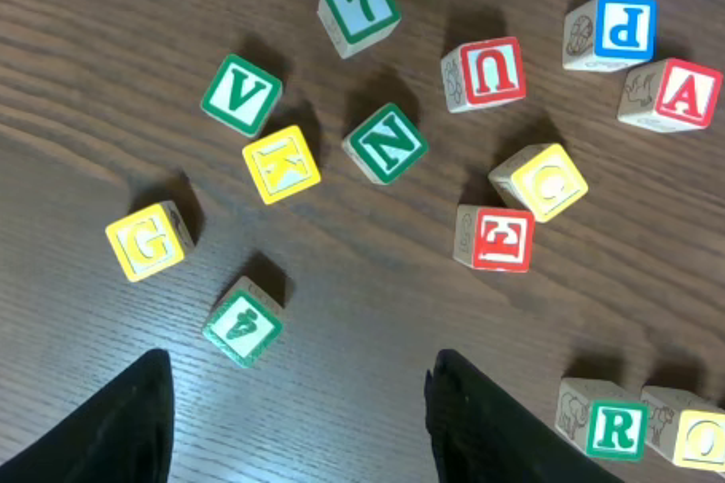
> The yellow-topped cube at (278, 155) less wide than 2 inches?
yes
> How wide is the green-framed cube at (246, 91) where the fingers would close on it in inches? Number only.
1.2
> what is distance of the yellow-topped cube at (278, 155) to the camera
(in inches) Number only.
9.8
